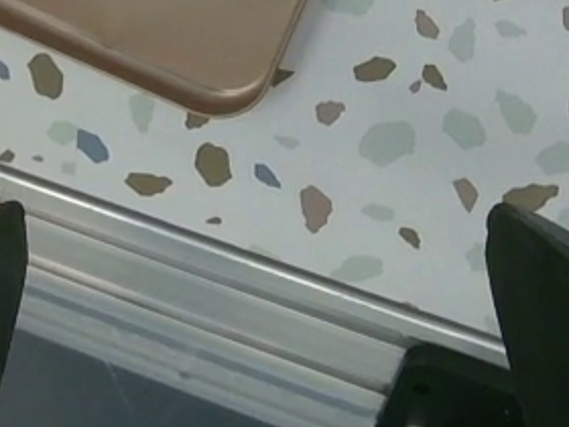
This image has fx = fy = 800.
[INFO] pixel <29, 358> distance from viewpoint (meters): 0.391
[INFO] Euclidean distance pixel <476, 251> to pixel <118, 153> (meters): 0.138
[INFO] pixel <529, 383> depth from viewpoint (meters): 0.129
